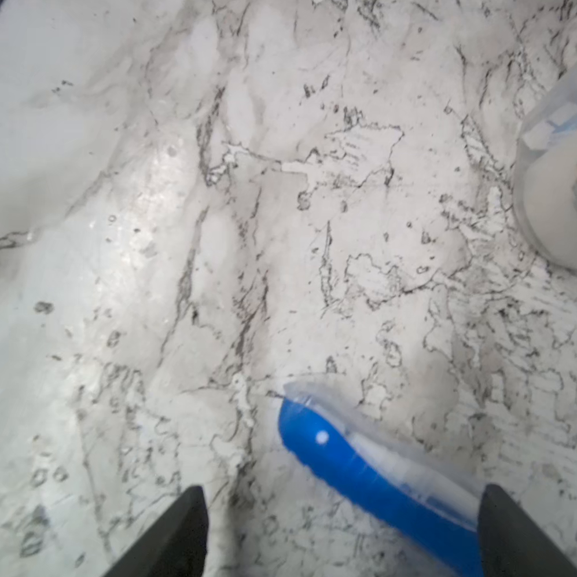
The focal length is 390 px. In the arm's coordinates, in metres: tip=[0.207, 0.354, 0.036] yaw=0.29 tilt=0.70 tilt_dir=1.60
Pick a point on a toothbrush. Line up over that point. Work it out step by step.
Toothbrush: pixel (327, 453)
Where the gripper would land: (340, 499)
Offset right in the picture: about -0.004 m
Offset up in the picture: about 0.012 m
Picture right, in the arm's axes = (cos(yaw), sin(yaw)) = (cos(0.29), sin(0.29)) = (0.958, 0.286)
Picture up, in the arm's axes = (-sin(yaw), cos(yaw)) = (-0.286, 0.958)
Move = offset right * picture right + offset up * picture up = -0.004 * (0.958, 0.286) + 0.012 * (-0.286, 0.958) = (-0.007, 0.010) m
Goal = tip + move = (0.207, 0.354) + (-0.007, 0.010) = (0.200, 0.364) m
Length of the move = sqrt((-0.007)^2 + 0.010^2) = 0.012 m
Lined up before the move (within 0.02 m)? 0.012 < 0.02, so yes
